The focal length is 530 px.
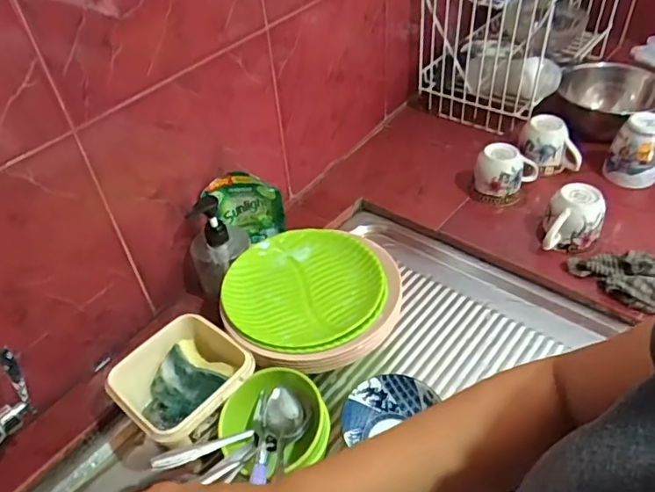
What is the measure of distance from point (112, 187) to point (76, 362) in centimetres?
22.1

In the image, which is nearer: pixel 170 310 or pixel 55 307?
pixel 55 307

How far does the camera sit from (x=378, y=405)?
23.78 inches

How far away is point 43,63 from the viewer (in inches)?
19.31

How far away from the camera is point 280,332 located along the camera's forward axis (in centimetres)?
60.5

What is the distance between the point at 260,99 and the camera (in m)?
0.735

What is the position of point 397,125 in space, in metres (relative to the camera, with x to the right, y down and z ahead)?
(0.132, -0.229, 1.010)

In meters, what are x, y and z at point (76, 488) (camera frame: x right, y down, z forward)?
(-0.279, 0.269, 0.592)

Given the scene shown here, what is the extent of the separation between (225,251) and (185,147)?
0.147m

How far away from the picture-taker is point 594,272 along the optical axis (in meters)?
0.714

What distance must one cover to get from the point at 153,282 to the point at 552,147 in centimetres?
64.9

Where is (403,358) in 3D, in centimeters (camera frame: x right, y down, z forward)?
(10.0, 14.7, 70.0)

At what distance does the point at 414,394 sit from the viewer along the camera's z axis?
595 millimetres

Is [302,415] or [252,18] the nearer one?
[302,415]

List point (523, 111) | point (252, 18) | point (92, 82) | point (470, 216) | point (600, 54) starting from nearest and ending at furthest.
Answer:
point (92, 82) < point (252, 18) < point (470, 216) < point (523, 111) < point (600, 54)

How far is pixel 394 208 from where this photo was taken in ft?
2.827

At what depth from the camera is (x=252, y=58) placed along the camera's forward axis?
68.9 cm

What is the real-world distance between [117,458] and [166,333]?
0.153 m

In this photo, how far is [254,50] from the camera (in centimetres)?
68.5

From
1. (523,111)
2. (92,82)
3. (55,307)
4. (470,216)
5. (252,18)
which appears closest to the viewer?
(92,82)

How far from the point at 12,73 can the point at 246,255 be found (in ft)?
1.068

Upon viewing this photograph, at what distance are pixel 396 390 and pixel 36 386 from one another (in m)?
0.409
